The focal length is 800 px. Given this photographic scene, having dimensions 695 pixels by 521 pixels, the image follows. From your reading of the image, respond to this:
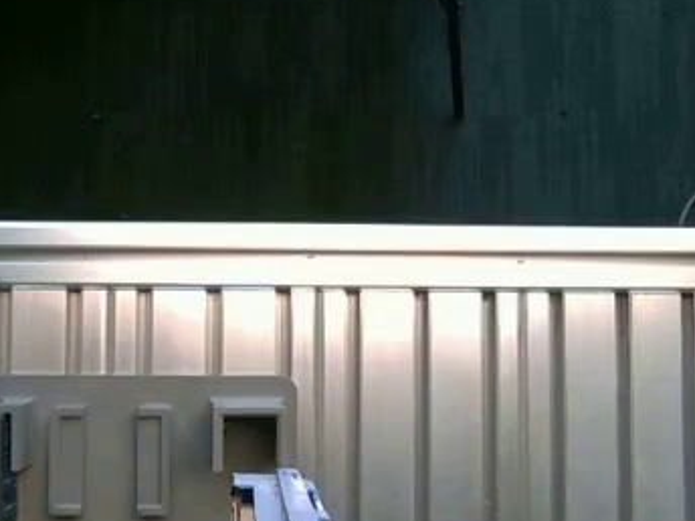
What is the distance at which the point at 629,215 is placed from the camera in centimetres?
136.1

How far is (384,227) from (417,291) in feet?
0.138

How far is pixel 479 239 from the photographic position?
0.478 metres

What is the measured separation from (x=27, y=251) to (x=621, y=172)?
1128mm

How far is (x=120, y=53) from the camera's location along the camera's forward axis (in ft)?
4.109

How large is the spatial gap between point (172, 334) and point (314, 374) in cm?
8.4

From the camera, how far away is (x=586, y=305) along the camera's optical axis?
1.598 feet

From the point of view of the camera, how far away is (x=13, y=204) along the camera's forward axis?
1.197 metres

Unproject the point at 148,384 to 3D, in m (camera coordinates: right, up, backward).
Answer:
(-0.110, -0.068, -0.429)

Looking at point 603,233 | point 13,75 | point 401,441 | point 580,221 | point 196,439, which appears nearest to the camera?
point 196,439

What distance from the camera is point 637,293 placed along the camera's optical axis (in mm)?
493

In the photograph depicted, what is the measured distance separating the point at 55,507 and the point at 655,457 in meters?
0.343

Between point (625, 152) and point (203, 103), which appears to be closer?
point (203, 103)

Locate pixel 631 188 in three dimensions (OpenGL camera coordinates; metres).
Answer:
(0.454, 0.114, -1.367)

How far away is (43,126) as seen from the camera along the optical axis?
4.002ft

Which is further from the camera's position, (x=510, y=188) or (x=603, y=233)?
(x=510, y=188)

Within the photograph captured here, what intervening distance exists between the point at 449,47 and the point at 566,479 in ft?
3.229

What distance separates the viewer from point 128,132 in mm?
1239

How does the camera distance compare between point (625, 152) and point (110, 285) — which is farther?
point (625, 152)

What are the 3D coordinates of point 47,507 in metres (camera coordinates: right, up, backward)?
(-0.162, -0.134, -0.409)

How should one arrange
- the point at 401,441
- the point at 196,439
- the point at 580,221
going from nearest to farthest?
the point at 196,439
the point at 401,441
the point at 580,221

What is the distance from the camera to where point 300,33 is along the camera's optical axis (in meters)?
1.302

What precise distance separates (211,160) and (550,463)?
2.922ft
